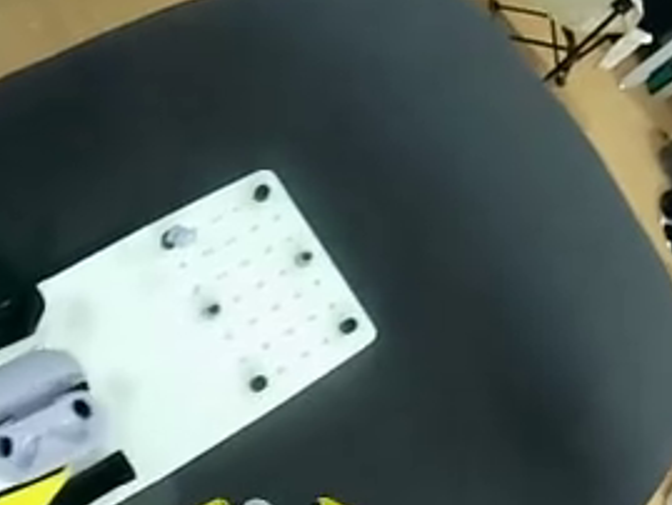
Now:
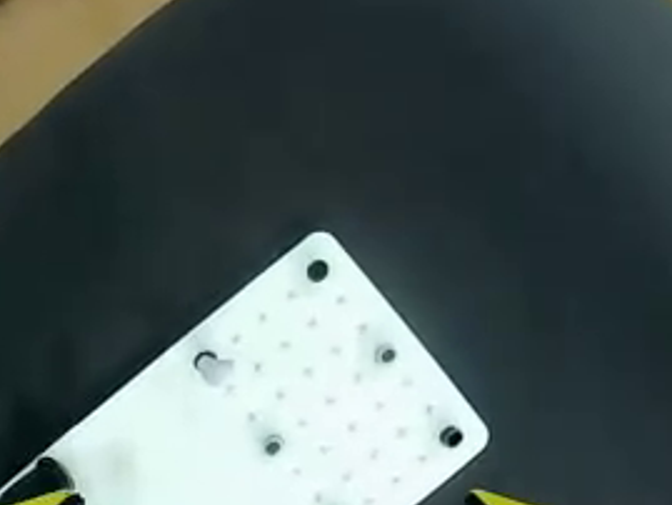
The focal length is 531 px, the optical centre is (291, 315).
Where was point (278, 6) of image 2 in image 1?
[259, 23]
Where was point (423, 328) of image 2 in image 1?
[335, 251]
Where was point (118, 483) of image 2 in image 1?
[74, 331]
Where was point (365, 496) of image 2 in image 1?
[280, 364]
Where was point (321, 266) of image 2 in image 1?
[264, 190]
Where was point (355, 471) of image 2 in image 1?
[274, 342]
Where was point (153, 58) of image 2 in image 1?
[163, 35]
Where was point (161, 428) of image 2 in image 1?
[122, 288]
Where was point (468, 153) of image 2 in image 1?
[375, 144]
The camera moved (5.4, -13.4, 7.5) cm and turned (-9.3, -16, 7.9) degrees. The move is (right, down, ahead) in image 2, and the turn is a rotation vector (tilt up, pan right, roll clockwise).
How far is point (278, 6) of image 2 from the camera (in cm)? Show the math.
Match in image 1: (259, 23)
Lens distortion: too large to triangulate
Depth ≈ 31.7 cm
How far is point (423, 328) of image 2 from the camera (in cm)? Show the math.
Match in image 1: (335, 251)
Lens distortion: small
With the camera's turn undone = (335, 251) rotated by (9.3, 16, -7.9) degrees = (480, 136)
Parallax in y = 136 - 328 = -192 px
Pixels from centre = 136 - 315 = -179 px
Depth = (focal length × move down - pixels from centre × move ahead) / parallax = (531 × (-13.4) - (-179) × 7.5) / (-192) = (-7115.4 - (-1342.5)) / (-192) = -5772.9 / (-192) = 30.1 cm
